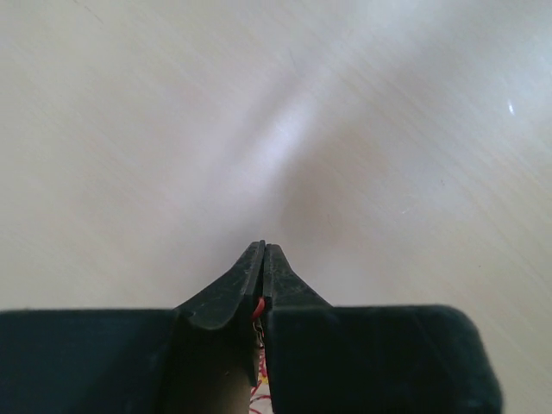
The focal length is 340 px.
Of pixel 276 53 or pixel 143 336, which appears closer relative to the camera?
pixel 143 336

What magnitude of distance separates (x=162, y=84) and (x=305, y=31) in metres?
0.075

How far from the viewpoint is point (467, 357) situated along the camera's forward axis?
32mm

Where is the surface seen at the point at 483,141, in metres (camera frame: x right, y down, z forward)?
(0.093, -0.032, 0.152)

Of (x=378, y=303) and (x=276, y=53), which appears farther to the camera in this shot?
(x=378, y=303)

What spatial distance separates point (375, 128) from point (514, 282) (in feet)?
0.344

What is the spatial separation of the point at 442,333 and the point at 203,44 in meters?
0.165

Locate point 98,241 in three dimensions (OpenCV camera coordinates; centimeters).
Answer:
(-10.8, 1.7, 20.1)

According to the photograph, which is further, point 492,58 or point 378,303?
point 378,303

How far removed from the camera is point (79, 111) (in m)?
0.180

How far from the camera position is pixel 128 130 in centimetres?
17.8

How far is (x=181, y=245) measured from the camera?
0.192 metres

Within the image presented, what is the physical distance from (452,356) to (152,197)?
0.179 meters

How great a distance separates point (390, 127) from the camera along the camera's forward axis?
0.157 meters

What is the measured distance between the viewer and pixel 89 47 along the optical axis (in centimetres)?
16.9

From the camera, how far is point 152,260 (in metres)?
0.198

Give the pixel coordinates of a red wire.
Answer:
[260,305]

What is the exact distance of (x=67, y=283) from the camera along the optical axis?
0.701 feet
